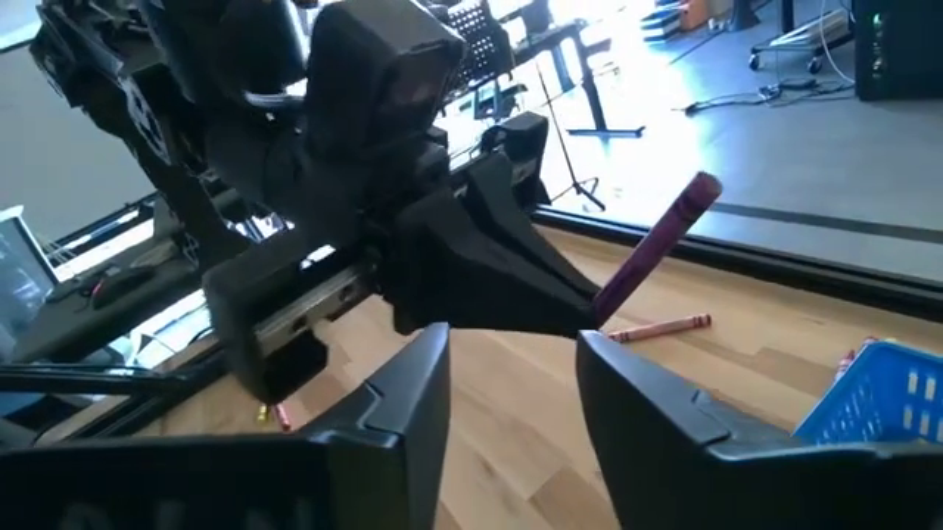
Input: How far must you still advance to be level with the blue basket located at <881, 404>? In centimeters, please. No need to be exact. Say it as you would aloud.
Output: Twelve centimetres
Input: Determine if the end effector, advanced 1 centimetre along its pointing direction, would still be short of the purple crayon located at <699, 196>. Write 1 for yes and 0 for no.
Output: 1
Input: How far ahead of your fingertips is the pink-red crayon located at <699, 321>, counting only the way the gripper faces? In centimeters, please. No need to be exact. Say it as you would aloud.
Output: Twenty-six centimetres
